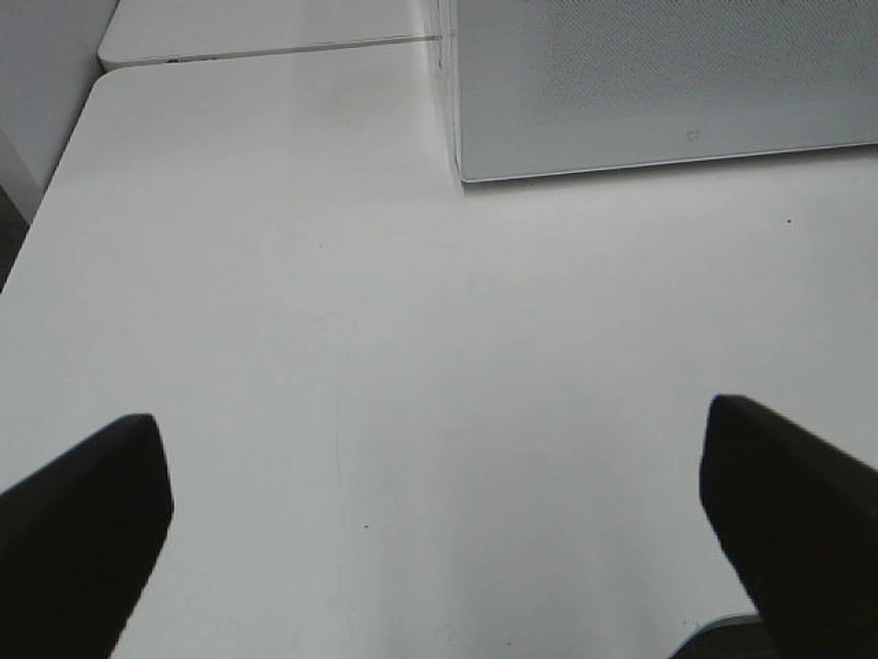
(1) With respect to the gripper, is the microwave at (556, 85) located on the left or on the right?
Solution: right
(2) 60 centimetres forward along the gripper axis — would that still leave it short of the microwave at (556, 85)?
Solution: no
